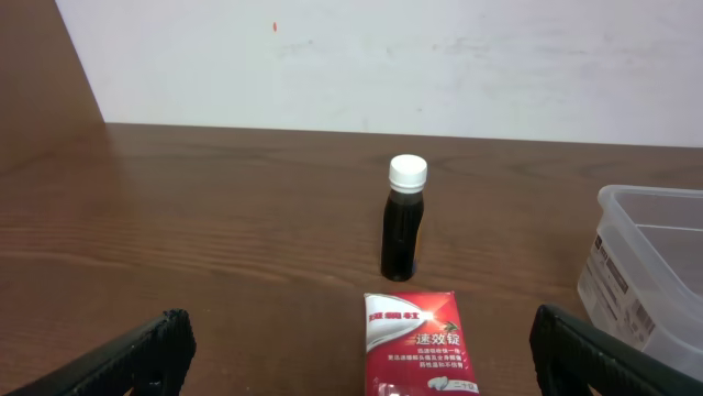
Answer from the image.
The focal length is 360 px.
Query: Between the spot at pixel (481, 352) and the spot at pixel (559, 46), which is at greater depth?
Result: the spot at pixel (559, 46)
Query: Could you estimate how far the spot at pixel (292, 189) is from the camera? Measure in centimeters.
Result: 46.8 cm
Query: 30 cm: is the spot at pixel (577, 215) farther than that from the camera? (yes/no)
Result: yes
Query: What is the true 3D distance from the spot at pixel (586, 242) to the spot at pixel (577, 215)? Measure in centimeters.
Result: 5.1 cm
